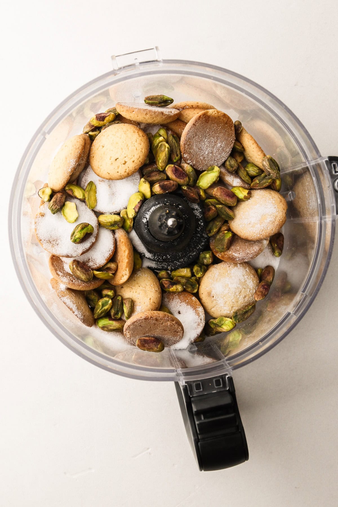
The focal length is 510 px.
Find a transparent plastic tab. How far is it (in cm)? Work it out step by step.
Location: (136, 58)
Edges: (112, 63), (159, 53)
Size in pixels = sqrt((159 - 112)^2 + (63 - 53)^2) = 48 px
Physical size: about 3.2 cm
Distance from the camera = focal length * physical size / size in pixels = 510 * 3.2 / 48 = 34.0 cm
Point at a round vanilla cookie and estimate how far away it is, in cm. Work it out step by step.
Location: (146, 112)
Edges: (116, 108), (178, 116)
Size in pixels = sqrt((178 - 116)^2 + (116 - 108)^2) = 63 px
Physical size: about 3.8 cm
Distance from the camera = focal length * physical size / size in pixels = 510 * 3.8 / 63 = 30.8 cm
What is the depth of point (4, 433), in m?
0.392
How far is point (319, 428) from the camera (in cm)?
39.1
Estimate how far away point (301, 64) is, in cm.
38.1
